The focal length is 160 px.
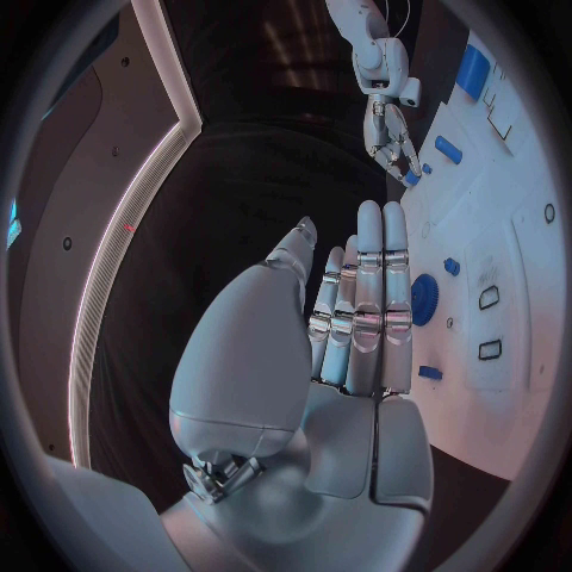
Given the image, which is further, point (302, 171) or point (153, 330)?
point (302, 171)

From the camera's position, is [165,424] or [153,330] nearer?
[165,424]

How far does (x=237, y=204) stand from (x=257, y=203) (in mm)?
111

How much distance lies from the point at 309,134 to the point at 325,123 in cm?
18.9

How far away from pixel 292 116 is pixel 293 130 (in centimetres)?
19.2

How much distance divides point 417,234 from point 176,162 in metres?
1.561

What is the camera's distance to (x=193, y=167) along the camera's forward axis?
933 mm

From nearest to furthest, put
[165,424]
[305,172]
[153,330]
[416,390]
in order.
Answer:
[416,390] → [165,424] → [153,330] → [305,172]

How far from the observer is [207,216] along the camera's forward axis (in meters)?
0.773

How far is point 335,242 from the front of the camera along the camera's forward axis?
67.9cm

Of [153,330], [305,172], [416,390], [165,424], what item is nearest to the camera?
[416,390]

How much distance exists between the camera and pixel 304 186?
78.2 cm

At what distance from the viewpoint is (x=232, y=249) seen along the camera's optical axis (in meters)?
0.702

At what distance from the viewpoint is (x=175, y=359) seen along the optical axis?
562mm

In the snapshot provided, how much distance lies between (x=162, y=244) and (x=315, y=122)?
3.963 ft

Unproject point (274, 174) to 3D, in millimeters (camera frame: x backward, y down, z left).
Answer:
(-823, -500, 81)

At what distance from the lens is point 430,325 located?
166 mm

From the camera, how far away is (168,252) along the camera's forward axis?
0.722 meters

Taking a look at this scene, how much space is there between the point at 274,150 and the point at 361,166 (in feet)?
1.764

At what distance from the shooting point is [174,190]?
875mm

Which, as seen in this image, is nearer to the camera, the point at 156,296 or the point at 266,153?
the point at 156,296

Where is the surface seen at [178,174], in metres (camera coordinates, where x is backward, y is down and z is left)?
(-0.930, -0.667, 0.824)

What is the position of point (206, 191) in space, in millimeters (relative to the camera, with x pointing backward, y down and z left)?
(-835, -456, 492)
